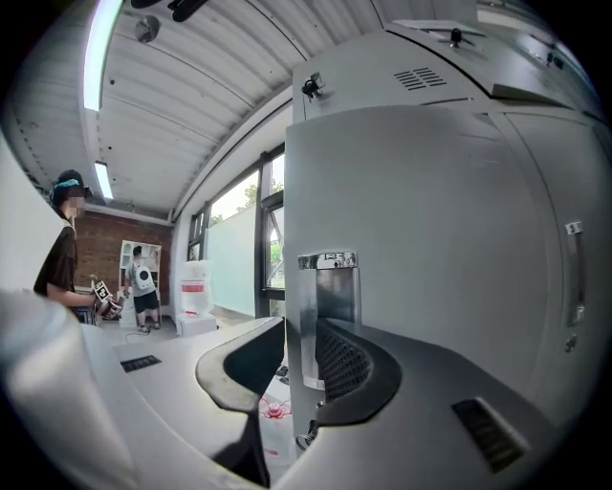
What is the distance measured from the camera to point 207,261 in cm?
111.4

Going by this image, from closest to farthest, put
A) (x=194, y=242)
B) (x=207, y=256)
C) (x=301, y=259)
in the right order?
(x=301, y=259), (x=207, y=256), (x=194, y=242)

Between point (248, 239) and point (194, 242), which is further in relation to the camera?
point (194, 242)

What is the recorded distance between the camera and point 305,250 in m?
0.115

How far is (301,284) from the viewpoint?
0.111 meters

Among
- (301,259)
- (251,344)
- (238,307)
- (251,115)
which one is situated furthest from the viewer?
(238,307)

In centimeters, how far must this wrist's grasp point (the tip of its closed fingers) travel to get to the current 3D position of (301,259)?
4.2

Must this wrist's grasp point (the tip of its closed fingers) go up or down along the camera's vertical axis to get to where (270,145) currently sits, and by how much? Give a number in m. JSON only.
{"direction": "up", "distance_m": 1.155}

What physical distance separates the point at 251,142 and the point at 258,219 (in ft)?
2.922

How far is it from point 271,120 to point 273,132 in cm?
14.7

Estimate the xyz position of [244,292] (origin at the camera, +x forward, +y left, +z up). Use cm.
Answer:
(145.6, 64.5, -51.4)

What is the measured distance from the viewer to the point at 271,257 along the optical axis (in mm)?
1281

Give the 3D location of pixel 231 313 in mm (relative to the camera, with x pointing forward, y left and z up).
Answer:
(1584, 893, -850)

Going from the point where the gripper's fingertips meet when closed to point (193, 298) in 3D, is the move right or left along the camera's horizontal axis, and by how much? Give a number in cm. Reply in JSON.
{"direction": "left", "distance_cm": 90.4}

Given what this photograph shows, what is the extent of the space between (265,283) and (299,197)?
1.212 metres

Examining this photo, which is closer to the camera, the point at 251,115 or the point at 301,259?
the point at 301,259

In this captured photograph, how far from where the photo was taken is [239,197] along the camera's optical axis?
5.824ft

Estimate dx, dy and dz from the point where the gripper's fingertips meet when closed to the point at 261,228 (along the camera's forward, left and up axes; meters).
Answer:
(1.173, 0.380, 0.204)

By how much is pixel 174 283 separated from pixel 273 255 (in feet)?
9.344

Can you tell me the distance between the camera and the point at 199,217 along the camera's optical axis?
271.9 cm

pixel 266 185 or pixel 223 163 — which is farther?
pixel 223 163

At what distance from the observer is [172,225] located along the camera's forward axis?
3026 mm

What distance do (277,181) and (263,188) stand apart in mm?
160

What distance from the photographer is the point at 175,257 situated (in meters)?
2.533

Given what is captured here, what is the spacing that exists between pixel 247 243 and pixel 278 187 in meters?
0.684

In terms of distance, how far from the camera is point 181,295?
3.225ft

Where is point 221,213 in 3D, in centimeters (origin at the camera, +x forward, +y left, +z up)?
(205.1, 128.9, 48.3)
